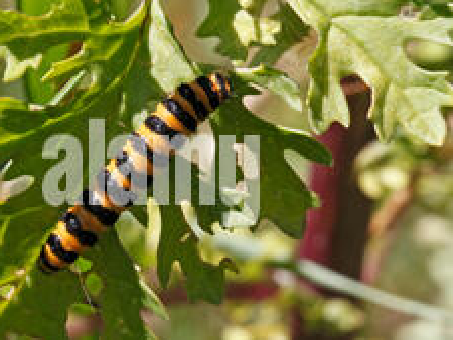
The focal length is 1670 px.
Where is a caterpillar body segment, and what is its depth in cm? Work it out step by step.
Location: (131, 170)
Endpoints: (41, 268), (220, 73)
Span in pixels = sqrt((220 - 41)**2 + (268 - 73)**2) = 265 px
Physical span ~ 2.4 cm
Depth = focal length * physical span / span in pixels = 1670 * 2.4 / 265 = 15.1 cm
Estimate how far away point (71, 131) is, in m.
0.156
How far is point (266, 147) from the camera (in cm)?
15.8
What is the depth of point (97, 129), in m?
0.156
